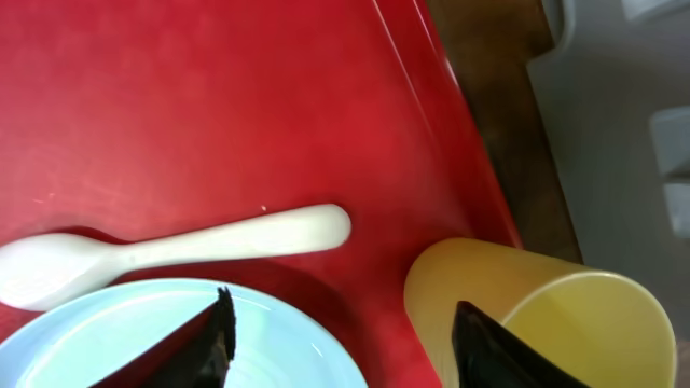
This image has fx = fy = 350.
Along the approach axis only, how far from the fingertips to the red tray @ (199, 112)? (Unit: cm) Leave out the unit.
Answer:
8.6
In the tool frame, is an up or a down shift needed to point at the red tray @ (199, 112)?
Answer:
up
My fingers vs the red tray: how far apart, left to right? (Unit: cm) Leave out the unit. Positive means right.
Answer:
-6.5
